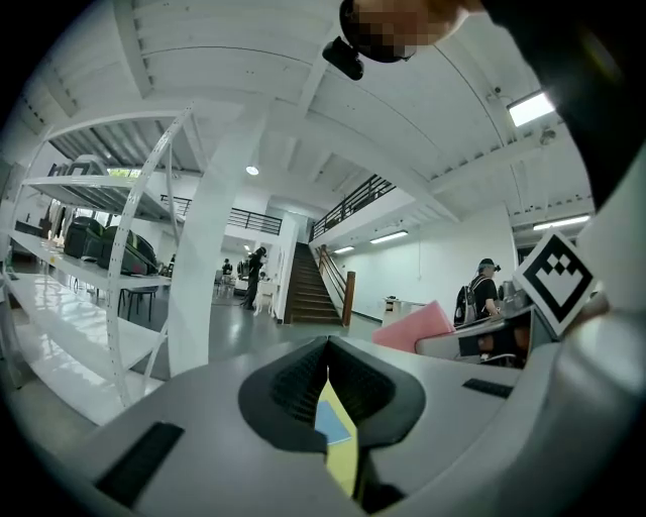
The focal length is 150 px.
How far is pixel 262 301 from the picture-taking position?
317.4 cm

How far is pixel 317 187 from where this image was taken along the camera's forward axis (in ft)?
19.336

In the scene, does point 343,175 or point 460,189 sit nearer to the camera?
point 460,189

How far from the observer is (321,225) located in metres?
5.985

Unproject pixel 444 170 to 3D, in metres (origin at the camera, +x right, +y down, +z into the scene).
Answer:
(1.640, -1.271, 1.600)

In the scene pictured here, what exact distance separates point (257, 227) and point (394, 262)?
500.0 centimetres

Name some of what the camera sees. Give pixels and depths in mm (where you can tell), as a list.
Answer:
- blue notebook [330, 421]
- yellow table [345, 459]
- pink cloth [416, 326]: 169 mm

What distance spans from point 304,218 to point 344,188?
2110 millimetres

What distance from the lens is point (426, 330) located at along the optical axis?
0.160m

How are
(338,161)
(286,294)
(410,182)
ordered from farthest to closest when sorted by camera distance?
1. (338,161)
2. (286,294)
3. (410,182)

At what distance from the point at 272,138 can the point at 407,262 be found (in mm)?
5089

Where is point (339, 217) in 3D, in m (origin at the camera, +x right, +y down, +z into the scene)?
(0.471, -1.479, 4.926)

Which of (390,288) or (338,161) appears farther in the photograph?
(338,161)

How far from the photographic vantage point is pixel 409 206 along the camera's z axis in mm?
2329

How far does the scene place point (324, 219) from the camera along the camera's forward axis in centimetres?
577.0

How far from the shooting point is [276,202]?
19.600 feet

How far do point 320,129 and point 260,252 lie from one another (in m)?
2.838

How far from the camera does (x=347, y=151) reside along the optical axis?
1.488 meters
